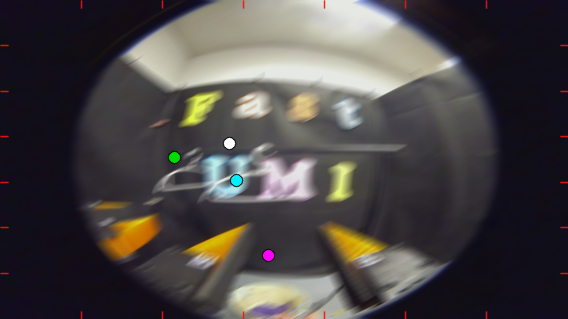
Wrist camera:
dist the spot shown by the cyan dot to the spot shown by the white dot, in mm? 288 mm
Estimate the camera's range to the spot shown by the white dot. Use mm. 913 mm
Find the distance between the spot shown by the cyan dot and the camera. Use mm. 907 mm
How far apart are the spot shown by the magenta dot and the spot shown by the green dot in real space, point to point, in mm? 1127 mm
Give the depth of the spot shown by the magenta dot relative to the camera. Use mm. 886 mm
